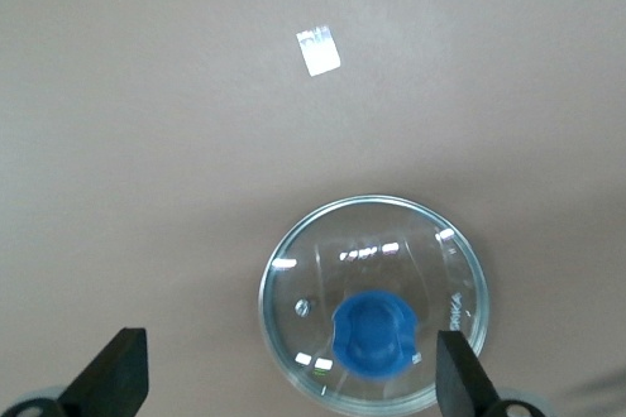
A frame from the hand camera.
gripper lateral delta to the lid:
Right 5 cm
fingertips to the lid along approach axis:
20 cm
